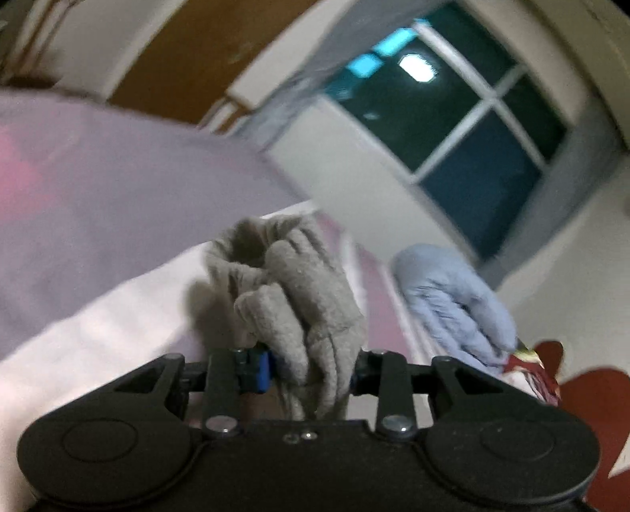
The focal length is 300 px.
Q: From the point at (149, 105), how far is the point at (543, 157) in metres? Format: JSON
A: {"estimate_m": 2.76}
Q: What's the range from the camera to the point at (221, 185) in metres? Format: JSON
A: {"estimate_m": 0.52}
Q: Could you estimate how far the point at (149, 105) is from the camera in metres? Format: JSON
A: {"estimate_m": 1.53}
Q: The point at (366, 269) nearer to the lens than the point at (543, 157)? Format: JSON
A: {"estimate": true}
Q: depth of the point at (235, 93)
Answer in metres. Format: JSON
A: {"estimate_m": 1.55}
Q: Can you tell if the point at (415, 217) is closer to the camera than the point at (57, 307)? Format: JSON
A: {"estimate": false}
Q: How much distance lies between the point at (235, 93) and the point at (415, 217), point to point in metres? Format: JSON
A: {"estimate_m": 1.32}
